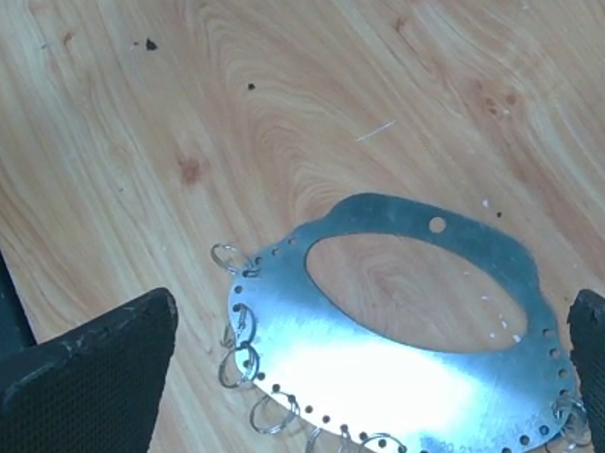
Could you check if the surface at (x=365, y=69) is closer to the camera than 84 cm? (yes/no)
Yes
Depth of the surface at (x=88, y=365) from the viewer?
Approx. 11.3 cm
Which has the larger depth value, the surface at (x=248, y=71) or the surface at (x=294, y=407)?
The surface at (x=248, y=71)
